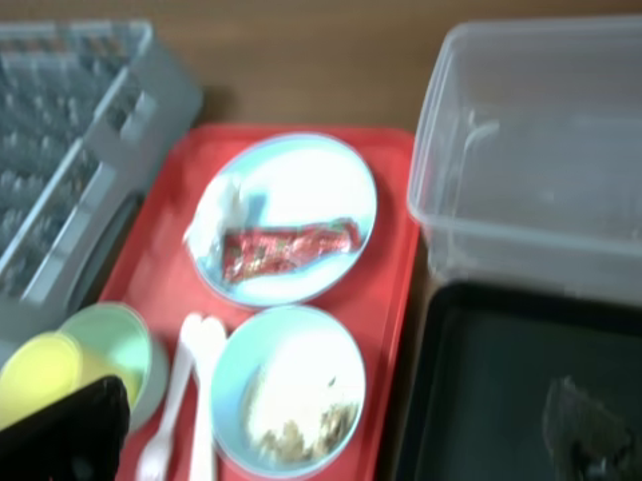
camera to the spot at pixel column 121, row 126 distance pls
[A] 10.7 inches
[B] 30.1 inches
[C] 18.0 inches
C
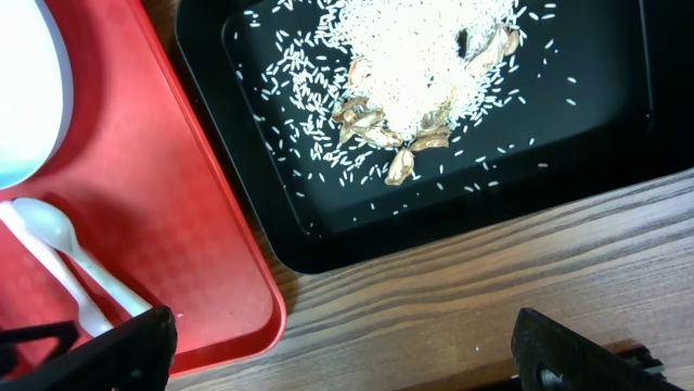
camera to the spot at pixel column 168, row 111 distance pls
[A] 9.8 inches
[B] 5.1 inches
A
